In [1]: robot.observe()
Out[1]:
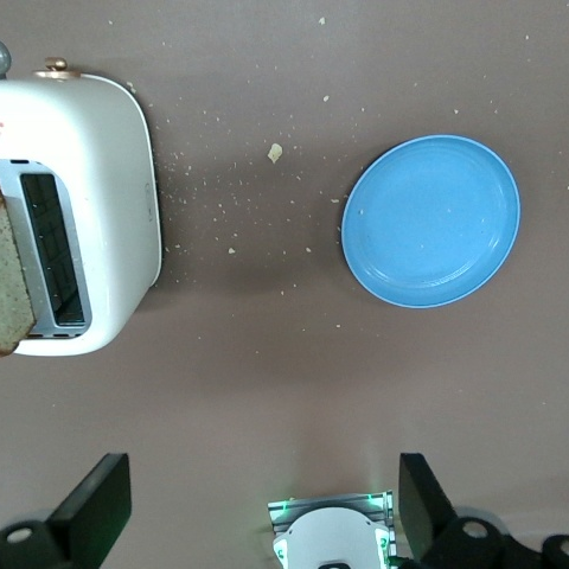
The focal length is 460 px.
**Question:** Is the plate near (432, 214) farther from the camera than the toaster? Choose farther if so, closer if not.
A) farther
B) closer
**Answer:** A

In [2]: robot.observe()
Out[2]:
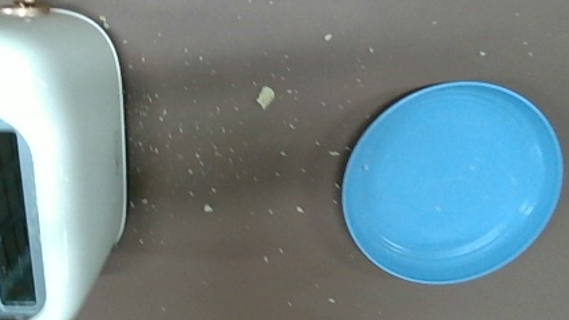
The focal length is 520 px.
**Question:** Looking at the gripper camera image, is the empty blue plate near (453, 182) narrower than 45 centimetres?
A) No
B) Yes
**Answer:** B

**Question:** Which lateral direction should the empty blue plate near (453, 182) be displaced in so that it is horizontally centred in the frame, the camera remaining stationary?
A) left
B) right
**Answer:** A

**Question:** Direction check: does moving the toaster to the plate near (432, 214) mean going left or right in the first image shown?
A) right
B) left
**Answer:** A

